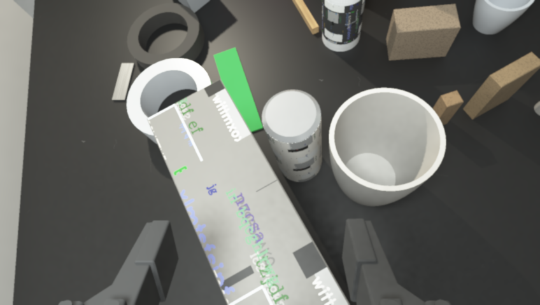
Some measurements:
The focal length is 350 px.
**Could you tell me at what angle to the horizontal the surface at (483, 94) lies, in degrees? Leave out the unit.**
90

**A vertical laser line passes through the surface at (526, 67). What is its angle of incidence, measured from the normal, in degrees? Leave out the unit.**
0

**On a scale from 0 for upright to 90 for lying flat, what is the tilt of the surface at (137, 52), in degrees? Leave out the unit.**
90

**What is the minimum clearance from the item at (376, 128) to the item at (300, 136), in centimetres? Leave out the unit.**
1

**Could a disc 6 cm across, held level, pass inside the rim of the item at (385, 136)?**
Yes

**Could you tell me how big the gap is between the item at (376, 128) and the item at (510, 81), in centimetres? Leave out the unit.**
10

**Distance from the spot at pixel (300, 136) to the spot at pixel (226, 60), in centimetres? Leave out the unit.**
25

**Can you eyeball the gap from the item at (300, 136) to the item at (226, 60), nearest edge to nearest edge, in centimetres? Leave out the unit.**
4

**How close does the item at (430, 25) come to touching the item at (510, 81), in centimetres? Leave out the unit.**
7

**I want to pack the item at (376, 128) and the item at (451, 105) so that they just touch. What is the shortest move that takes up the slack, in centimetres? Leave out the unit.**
6

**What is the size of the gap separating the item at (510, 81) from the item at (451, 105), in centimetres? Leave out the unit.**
3

